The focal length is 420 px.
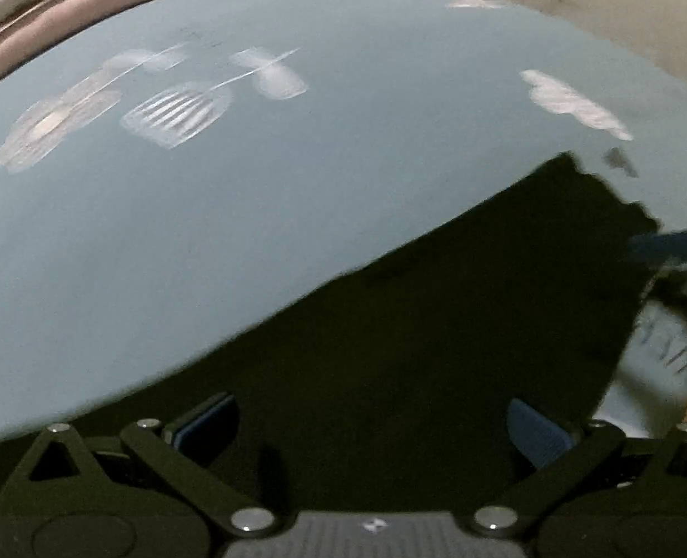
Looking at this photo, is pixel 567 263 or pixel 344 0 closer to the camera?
pixel 567 263

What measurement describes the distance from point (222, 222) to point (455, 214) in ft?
0.477

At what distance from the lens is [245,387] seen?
0.603 feet

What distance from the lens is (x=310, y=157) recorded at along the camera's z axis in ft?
0.935

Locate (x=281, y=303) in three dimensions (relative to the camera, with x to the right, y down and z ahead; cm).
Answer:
(-3.2, 1.2, 21.4)

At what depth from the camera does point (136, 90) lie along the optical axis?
1.194 ft

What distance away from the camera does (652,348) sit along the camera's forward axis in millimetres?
198

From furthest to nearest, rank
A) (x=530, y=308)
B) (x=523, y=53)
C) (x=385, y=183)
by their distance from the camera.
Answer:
(x=523, y=53)
(x=385, y=183)
(x=530, y=308)

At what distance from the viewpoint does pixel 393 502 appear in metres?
0.155

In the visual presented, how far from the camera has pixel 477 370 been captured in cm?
19.0

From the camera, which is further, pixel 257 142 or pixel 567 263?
pixel 257 142

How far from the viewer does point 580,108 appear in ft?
1.156

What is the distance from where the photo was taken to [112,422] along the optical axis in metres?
0.169

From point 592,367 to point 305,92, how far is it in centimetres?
30.8

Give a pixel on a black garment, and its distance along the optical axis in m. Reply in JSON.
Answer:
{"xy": [434, 325], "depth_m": 0.204}

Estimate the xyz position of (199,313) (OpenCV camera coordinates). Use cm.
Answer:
(-7.7, 1.8, 21.1)

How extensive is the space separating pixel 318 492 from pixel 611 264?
0.738ft

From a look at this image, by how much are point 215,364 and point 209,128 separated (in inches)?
8.20
